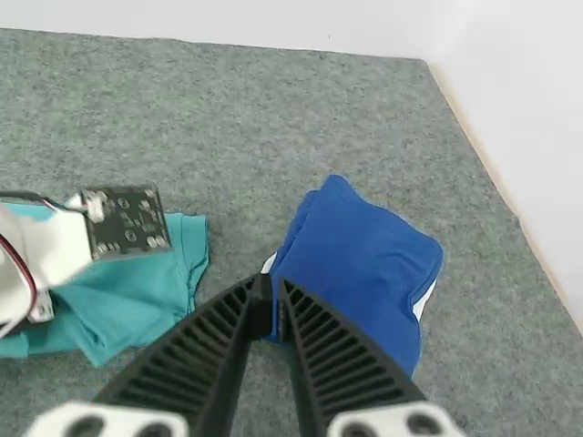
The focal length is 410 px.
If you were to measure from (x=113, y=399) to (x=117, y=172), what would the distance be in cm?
36.2

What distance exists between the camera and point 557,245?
491mm

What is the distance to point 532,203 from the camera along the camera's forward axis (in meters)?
0.516

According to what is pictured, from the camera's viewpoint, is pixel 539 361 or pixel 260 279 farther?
pixel 539 361

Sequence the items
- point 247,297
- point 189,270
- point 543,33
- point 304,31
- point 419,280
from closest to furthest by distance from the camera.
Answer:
1. point 247,297
2. point 189,270
3. point 419,280
4. point 543,33
5. point 304,31

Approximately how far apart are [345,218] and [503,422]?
240 millimetres

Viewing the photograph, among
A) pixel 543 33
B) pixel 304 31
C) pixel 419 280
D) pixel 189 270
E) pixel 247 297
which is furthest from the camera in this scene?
pixel 304 31

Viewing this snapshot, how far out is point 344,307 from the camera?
1.186ft

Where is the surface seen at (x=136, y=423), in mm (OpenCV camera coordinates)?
(-28, 35, 70)

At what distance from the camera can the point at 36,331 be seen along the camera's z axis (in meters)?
0.291

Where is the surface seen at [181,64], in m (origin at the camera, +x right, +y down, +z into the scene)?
(-0.144, -0.188, 0.501)

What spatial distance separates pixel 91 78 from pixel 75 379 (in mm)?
315

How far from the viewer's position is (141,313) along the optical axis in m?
0.325

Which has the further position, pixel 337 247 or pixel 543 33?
pixel 543 33

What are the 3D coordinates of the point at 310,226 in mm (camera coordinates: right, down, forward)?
(10, 7, 380)

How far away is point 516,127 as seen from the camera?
529 millimetres

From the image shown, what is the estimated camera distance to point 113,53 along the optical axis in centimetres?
47.9

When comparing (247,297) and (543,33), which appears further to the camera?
(543,33)

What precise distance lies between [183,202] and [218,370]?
33.2cm

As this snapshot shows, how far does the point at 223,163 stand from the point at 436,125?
1.035 ft

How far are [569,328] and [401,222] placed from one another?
0.780 ft

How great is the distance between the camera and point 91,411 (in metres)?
0.072

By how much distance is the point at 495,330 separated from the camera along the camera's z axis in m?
0.432
